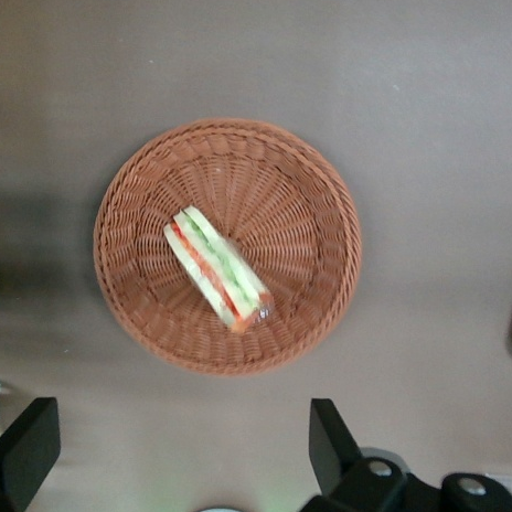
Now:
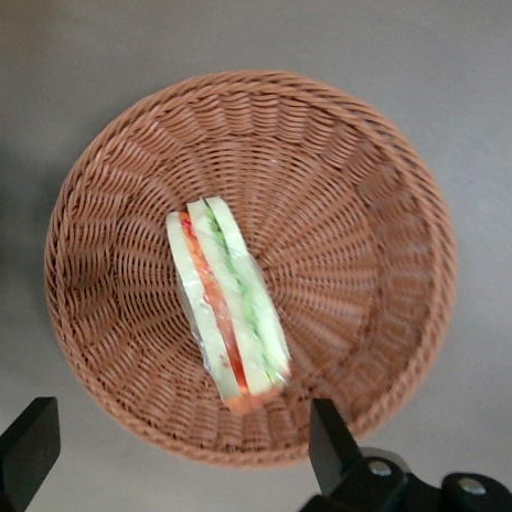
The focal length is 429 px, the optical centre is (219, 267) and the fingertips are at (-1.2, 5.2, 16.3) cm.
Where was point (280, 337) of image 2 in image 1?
[252, 281]
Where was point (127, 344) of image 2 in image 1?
[168, 318]
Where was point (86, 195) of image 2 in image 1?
[110, 234]
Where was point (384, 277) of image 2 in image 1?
[317, 218]
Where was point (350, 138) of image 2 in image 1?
[259, 142]
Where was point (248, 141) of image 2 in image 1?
[198, 163]
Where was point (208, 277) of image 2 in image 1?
[199, 260]
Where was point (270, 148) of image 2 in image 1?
[213, 162]
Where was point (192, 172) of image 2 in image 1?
[169, 195]
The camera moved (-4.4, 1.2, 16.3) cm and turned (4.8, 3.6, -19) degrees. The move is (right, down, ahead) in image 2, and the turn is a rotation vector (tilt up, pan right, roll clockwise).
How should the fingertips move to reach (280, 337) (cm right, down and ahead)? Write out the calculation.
In image 1: (252, 281)
Lens distortion: small
Corrected for the turn = (252, 281) rotated by (-4.8, -3.6, 19) degrees = (213, 322)
Parallax in x = 213 - 280 = -67 px
Pixels from centre = 213 - 219 = -6 px
Depth = (focal length * move right - pixels from centre * move ahead) / parallax = (429 * (-4.4) - (-6) * 16.3) / (-67) = (-1887.6 - (-97.8)) / (-67) = -1789.8 / (-67) = 26.7 cm
Right of the camera = (x - centre x) * depth / focal length = (280 - 219) * 26.7 / 429 = 3.8 cm
Down from the camera = (y - centre y) * depth / focal length = (337 - 267) * 26.7 / 429 = 4.4 cm
Offset = (right, down, depth) - fingertips = (3.8, 4.4, 26.7) - (-1.2, 5.2, 16.3) = (5.0, -0.8, 10.4) cm
Is that point where the fingertips would close? no
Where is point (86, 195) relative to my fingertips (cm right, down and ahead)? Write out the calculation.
In image 1: (110, 234)
Lens distortion: small
Corrected for the turn = (110, 234) rotated by (-4.8, -3.6, 19) degrees = (93, 231)
Parallax in y = 231 - 195 = 36 px
Pixels from centre = 231 - 267 = -36 px
Depth = (focal length * move down - pixels from centre * move ahead) / parallax = (429 * 1.2 - (-36) * 16.3) / 36 = (514.8 - (-586.8)) / 36 = 1101.6 / 36 = 30.6 cm
Right of the camera = (x - centre x) * depth / focal length = (86 - 219) * 30.6 / 429 = -9.5 cm
Down from the camera = (y - centre y) * depth / focal length = (195 - 267) * 30.6 / 429 = -5.1 cm
Offset = (right, down, depth) - fingertips = (-9.5, -5.1, 30.6) - (-1.2, 5.2, 16.3) = (-8.3, -10.3, 14.3) cm
Is that point where the fingertips would close? no
